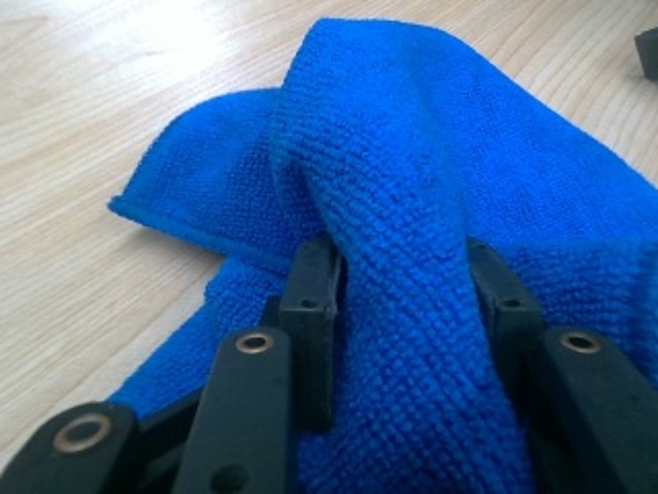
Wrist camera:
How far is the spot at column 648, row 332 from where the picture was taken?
8.0cm
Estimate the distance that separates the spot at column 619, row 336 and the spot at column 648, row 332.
0.5cm
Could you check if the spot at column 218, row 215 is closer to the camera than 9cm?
no
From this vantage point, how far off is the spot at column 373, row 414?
7.1cm
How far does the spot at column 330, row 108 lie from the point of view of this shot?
9.5cm
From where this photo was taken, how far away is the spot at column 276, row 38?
20.4cm
